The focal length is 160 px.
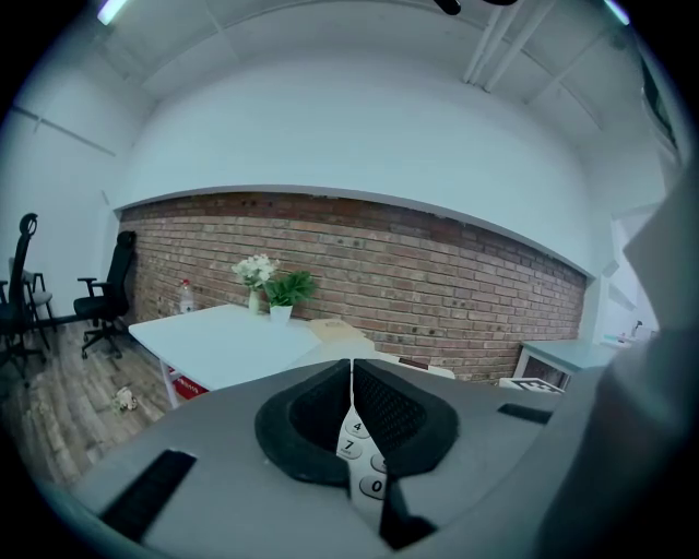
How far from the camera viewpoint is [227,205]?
879 millimetres

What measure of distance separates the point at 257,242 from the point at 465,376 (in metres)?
1.536

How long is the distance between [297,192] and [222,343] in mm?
784

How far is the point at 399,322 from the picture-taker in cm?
85.6

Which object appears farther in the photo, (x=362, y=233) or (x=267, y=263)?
(x=362, y=233)

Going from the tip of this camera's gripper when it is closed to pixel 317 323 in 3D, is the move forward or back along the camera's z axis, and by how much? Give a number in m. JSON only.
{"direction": "forward", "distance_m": 0.601}

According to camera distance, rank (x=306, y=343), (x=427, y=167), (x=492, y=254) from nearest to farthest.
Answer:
(x=306, y=343) → (x=427, y=167) → (x=492, y=254)

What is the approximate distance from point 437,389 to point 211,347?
0.604 m

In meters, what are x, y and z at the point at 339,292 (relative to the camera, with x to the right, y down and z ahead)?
(-0.060, 0.068, 0.865)

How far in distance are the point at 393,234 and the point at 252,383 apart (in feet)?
2.909

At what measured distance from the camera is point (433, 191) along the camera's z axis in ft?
2.330

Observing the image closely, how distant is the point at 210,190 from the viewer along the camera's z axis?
781 mm

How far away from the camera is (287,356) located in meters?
0.479

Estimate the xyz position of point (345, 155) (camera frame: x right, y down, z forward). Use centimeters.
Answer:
(-2.4, -62.2, 71.4)

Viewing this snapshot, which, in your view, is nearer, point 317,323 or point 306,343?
point 306,343

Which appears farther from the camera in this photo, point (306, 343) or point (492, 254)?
point (492, 254)

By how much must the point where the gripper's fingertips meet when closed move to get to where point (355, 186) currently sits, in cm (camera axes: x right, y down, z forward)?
(1.6, -49.4, 60.7)

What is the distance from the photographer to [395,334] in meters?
0.857

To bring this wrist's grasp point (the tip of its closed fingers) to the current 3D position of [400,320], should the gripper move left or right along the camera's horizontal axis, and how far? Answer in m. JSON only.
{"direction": "right", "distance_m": 0.261}

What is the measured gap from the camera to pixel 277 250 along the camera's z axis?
87.3 centimetres

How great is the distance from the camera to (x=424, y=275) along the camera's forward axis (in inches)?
33.54

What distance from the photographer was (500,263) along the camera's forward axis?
0.837 meters

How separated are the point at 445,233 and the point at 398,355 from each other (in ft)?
2.436

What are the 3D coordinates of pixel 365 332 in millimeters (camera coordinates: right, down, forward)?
(80, 287, 862)

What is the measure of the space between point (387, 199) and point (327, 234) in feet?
1.177

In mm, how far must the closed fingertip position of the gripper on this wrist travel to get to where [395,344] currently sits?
843

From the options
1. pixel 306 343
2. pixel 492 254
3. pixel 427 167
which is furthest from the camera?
pixel 492 254
